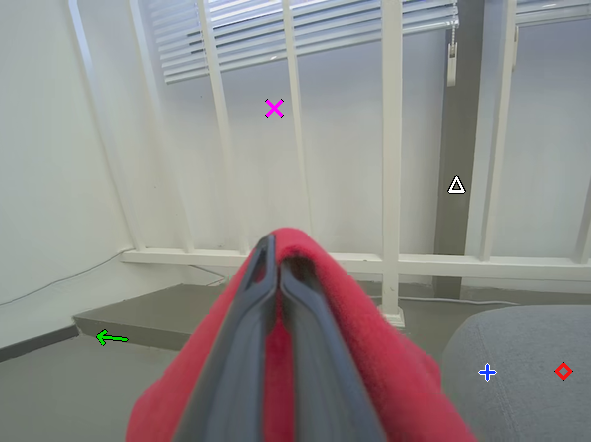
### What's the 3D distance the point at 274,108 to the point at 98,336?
96.2 centimeters.

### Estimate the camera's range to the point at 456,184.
85.0 centimeters.

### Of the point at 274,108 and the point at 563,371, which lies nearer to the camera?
The point at 563,371.

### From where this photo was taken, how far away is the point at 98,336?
95.6 centimeters.

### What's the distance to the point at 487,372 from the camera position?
37.3 centimeters.

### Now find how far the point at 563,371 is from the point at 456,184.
60.1 centimeters.

